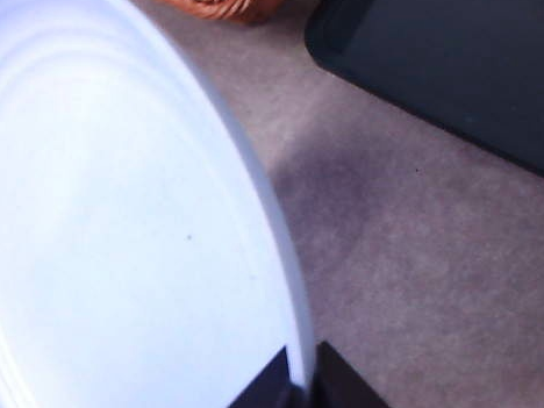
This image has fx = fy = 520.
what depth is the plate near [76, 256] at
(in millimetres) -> ~182 millimetres
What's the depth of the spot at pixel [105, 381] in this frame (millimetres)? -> ~179 millimetres
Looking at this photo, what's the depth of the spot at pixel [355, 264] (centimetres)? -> ~29.2 centimetres
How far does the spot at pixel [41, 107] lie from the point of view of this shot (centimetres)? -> ~17.4 centimetres
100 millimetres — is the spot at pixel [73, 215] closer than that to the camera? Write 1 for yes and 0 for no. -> 0
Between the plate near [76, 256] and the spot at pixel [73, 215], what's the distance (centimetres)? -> ~1.4 centimetres
